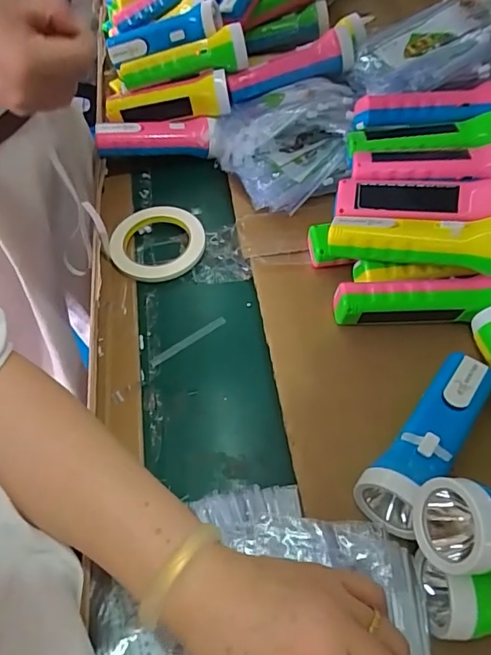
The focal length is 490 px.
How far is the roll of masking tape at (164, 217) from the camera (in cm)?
57.9
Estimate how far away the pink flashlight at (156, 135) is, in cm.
65.7
